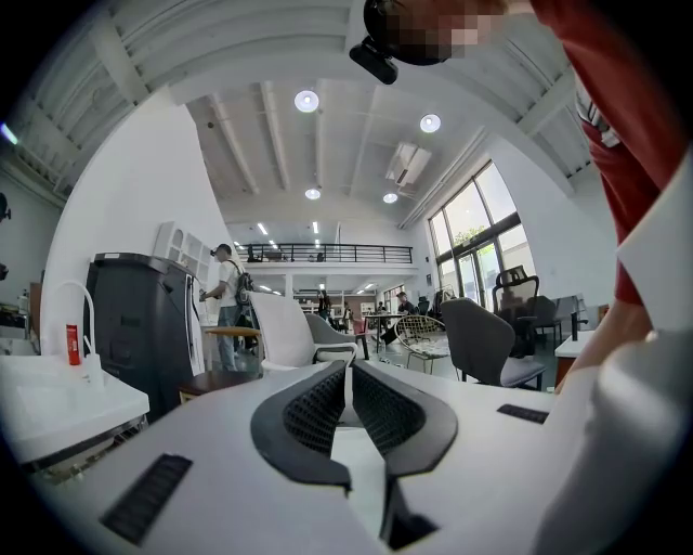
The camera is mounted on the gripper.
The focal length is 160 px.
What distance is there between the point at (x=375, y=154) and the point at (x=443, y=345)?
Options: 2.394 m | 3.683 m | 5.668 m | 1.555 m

5.668 m

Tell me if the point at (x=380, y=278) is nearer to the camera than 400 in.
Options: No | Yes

Yes

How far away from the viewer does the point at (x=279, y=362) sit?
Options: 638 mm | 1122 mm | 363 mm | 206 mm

638 mm

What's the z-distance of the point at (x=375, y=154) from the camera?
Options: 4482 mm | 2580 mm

4482 mm

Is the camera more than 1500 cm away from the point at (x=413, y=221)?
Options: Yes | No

No

